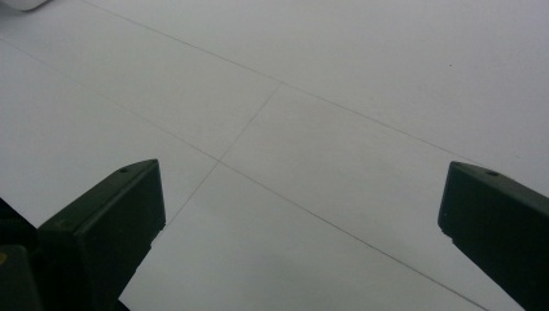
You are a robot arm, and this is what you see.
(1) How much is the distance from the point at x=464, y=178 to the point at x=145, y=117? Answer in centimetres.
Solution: 23.6 centimetres
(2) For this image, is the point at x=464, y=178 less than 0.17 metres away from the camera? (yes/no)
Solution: Yes
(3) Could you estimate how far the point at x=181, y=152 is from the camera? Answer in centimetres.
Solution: 22.3 centimetres
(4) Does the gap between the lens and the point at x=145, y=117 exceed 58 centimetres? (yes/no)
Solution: No
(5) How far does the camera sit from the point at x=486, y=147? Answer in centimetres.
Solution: 20.8 centimetres
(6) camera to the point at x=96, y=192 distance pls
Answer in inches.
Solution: 2.7 inches
